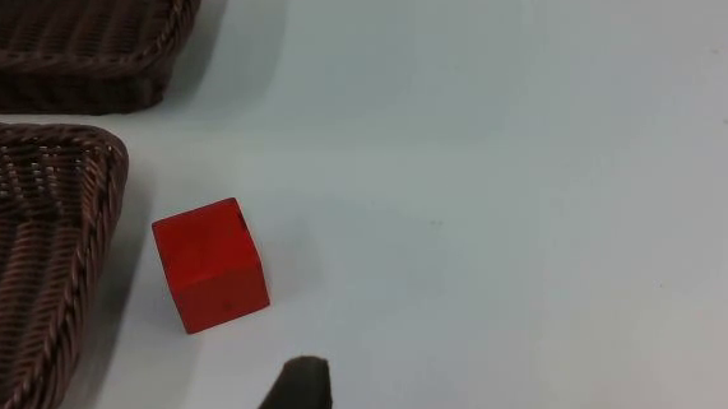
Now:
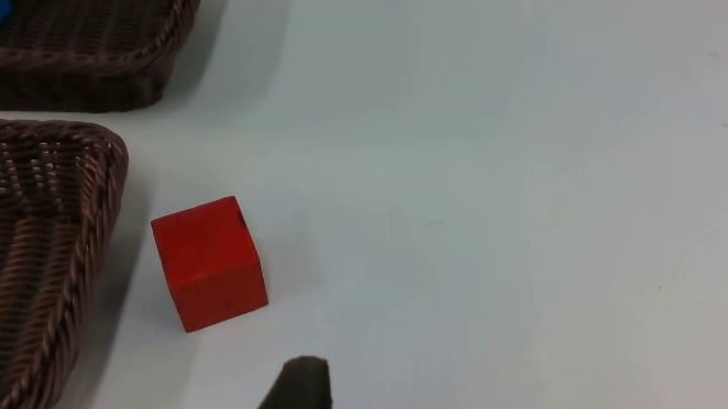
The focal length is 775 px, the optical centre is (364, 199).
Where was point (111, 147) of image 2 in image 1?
[112, 149]
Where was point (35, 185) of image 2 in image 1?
[35, 188]
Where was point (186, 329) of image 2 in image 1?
[188, 331]
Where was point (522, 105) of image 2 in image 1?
[522, 104]
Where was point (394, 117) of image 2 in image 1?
[394, 118]
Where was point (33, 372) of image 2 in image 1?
[35, 375]
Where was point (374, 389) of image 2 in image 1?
[376, 389]
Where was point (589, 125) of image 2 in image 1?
[590, 123]
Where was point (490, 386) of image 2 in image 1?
[492, 386]
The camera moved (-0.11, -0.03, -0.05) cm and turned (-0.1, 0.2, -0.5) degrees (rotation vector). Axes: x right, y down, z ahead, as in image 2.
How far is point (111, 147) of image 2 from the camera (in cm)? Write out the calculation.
Match in image 1: (112, 149)
Lens distortion: small
With the camera's turn undone = (112, 149) rotated by (0.1, -0.2, 0.5) degrees = (109, 145)
Shift in x = 109 - 111 = -2 px, too small to triangulate
Depth ≈ 44.7 cm
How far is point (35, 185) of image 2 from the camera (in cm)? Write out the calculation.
Match in image 1: (35, 188)
Lens distortion: small
With the camera's turn undone = (35, 188) rotated by (0.1, -0.2, 0.5) degrees = (32, 184)
Shift in x = 32 - 35 = -3 px, too small to triangulate
Depth ≈ 47.5 cm
